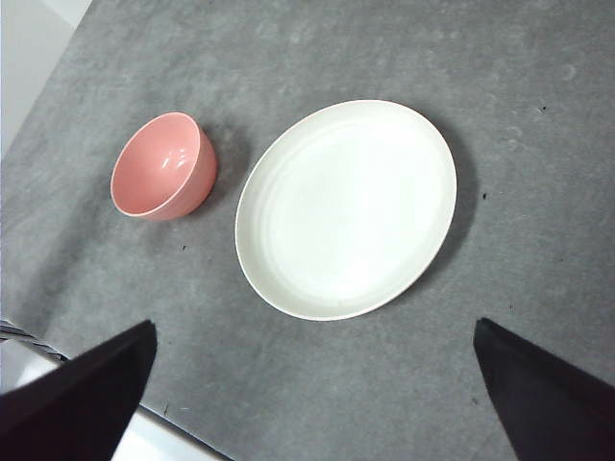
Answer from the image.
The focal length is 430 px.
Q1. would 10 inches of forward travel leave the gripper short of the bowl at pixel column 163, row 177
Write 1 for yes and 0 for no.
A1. 1

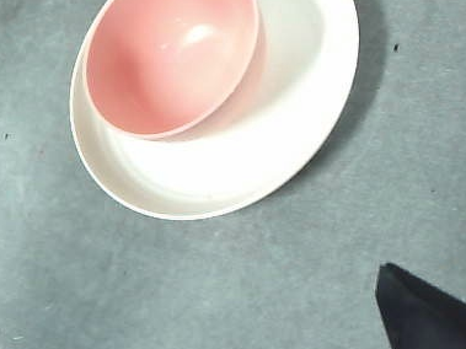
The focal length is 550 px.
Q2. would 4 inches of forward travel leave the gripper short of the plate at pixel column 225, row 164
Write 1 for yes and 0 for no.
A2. 1

